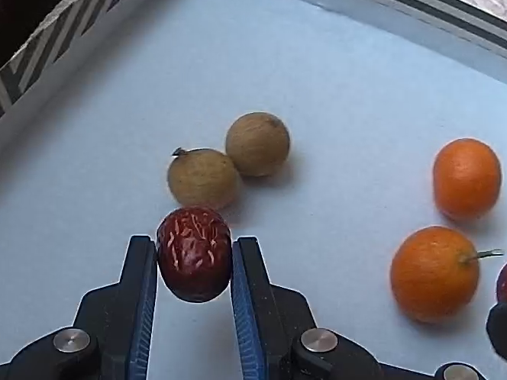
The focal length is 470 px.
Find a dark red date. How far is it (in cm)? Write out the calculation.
Pixel: (194, 236)
Opposite edges: (193, 207), (193, 301)
Span in pixels = 301 - 207 = 94 px
Real span: about 2.5 cm
Distance from the camera = focal length * real span / span in pixels = 470 * 2.5 / 94 = 12.5 cm
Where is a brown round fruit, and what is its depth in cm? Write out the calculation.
Pixel: (257, 140)
Opposite edges: (240, 116), (276, 169)
Span in pixels = sqrt((276 - 240)^2 + (169 - 116)^2) = 64 px
Real span: about 2.4 cm
Distance from the camera = focal length * real span / span in pixels = 470 * 2.4 / 64 = 17.6 cm
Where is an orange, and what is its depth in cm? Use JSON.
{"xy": [465, 164], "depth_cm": 15.1}
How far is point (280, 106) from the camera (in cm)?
20.3
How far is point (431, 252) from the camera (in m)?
0.131
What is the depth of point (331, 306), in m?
0.149
